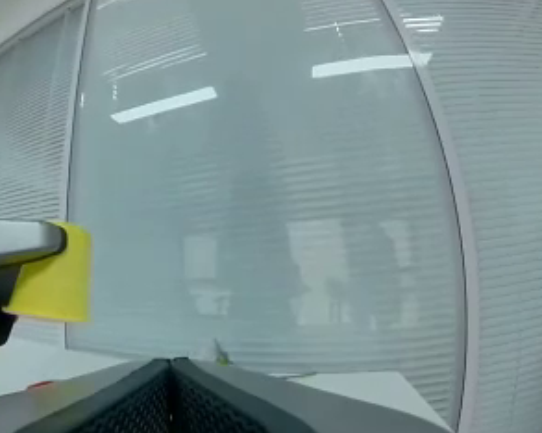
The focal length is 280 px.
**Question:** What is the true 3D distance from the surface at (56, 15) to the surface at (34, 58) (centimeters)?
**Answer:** About 27.6 cm

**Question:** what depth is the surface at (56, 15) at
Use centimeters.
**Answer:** About 95.1 cm

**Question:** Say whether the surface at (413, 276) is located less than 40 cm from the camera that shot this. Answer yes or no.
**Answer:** No

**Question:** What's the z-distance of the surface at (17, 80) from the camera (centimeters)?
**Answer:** About 89.9 cm

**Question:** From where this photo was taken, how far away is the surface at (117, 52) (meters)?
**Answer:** About 0.827 m

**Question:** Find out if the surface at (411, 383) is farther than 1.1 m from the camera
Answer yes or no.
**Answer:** No

